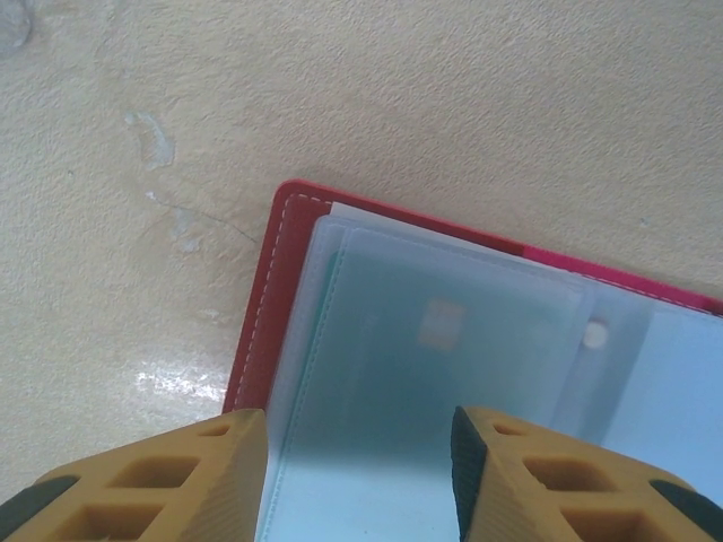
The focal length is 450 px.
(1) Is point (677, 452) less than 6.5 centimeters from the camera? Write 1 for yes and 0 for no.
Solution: 0
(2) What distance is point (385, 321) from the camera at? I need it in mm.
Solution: 98 millimeters.
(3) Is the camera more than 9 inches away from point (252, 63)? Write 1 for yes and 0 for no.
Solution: 0
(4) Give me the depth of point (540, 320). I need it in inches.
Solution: 3.9 inches.
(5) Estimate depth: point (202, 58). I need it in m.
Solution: 0.102 meters.
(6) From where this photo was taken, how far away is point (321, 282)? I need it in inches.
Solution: 3.9 inches.
